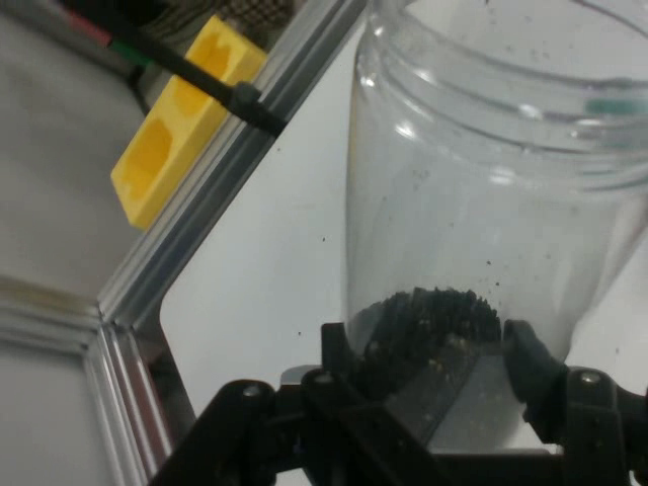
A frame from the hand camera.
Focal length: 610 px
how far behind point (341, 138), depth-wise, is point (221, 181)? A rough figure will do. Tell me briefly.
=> My estimate is 23 centimeters.
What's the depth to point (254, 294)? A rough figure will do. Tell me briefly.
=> About 62 centimeters from the camera.
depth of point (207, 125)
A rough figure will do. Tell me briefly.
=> That's 85 centimeters.
